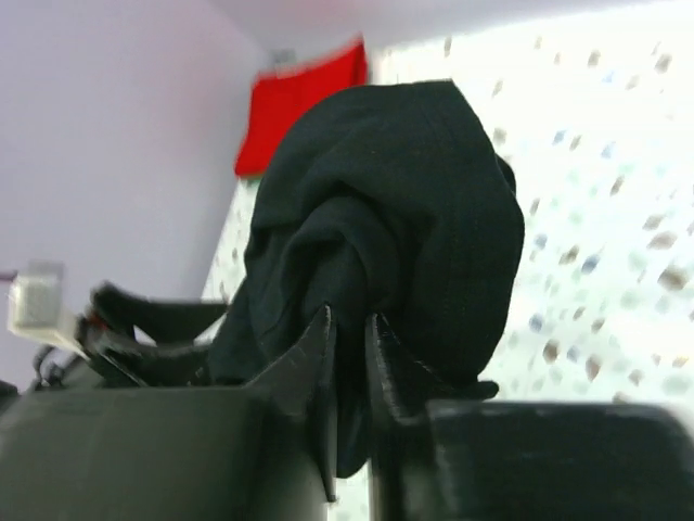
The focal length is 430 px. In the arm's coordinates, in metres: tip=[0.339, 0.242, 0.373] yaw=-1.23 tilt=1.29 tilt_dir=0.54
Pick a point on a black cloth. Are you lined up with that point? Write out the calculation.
Black cloth: at (386, 212)
Spot straight below the gripper: (351, 318)
Gap right in the image ≈ 0.019 m
Gap up in the image ≈ 0.033 m
Image right, in the arm's axes = (cos(yaw), sin(yaw)) = (cos(-1.23), sin(-1.23)) = (0.334, -0.942)
Image up, in the arm's axes = (-sin(yaw), cos(yaw)) = (0.942, 0.334)
Move = gap right × image right + gap up × image up = 0.019 × (0.334, -0.942) + 0.033 × (0.942, 0.334) = (0.037, -0.007) m
Goal = tip + move = (0.339, 0.242) + (0.037, -0.007) = (0.376, 0.235) m
Length of the move = √(0.037² + (-0.007)²) = 0.038 m
Lined up (within 0.02 m)? 0.038 ≥ 0.02, so no
